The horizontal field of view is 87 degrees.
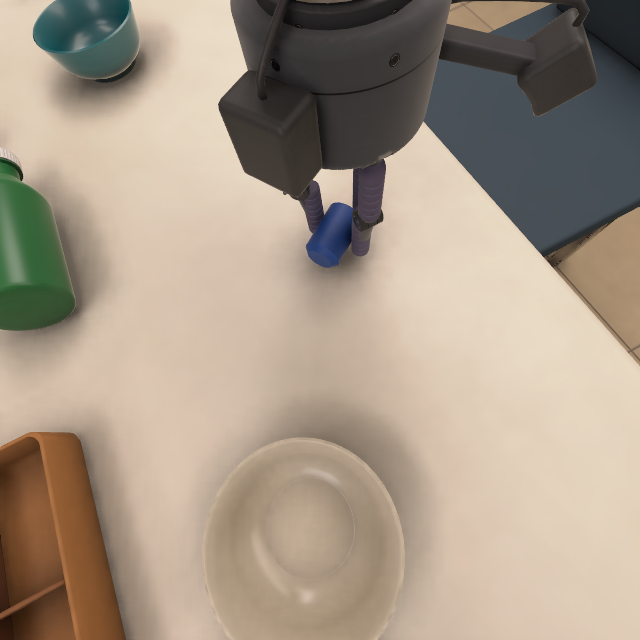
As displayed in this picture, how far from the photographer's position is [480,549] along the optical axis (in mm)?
201

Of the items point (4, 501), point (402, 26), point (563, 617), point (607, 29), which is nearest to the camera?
point (402, 26)

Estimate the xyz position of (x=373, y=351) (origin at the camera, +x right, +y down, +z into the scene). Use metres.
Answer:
(0.039, 0.023, 0.246)

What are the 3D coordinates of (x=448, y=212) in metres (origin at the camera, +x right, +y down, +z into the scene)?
(0.107, -0.090, 0.280)

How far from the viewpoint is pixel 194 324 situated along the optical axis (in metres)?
0.266

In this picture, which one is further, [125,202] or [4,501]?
[125,202]

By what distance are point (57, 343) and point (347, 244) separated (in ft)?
0.807

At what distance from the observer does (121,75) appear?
0.372 metres

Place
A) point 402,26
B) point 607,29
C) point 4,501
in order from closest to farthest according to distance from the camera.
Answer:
point 402,26, point 4,501, point 607,29

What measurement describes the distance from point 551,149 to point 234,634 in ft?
2.572

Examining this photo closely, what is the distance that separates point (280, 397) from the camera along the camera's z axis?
0.241m

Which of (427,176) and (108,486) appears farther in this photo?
(427,176)

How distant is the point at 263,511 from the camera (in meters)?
0.210

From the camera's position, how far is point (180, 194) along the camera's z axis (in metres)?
0.311

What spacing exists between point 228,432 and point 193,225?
18.1 cm

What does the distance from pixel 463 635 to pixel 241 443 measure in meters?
0.169

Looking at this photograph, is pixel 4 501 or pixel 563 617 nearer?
pixel 563 617

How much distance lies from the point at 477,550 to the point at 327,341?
15.9 cm

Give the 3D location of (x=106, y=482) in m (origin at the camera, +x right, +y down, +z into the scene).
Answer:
(-0.148, 0.113, 0.233)

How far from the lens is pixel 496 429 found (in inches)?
8.73

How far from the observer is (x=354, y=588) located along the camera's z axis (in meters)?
0.188

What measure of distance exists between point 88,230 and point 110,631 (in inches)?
11.79

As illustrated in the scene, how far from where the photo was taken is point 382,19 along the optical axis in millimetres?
110
